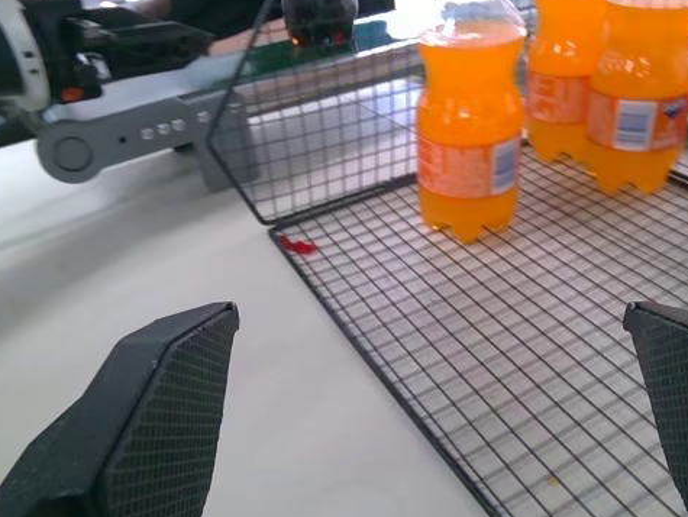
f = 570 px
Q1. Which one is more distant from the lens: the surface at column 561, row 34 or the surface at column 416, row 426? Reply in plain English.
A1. The surface at column 561, row 34.

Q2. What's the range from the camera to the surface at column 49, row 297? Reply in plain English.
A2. 35.9 centimeters, roughly.

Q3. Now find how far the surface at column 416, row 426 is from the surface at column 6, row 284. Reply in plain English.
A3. roughly 28.6 centimeters

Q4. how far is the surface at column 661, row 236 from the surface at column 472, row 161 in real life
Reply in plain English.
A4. They're about 12.8 centimeters apart.

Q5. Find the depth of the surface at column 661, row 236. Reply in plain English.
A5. Depth: 33.4 centimeters.

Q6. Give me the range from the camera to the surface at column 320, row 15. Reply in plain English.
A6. The surface at column 320, row 15 sits about 48.4 centimeters away.

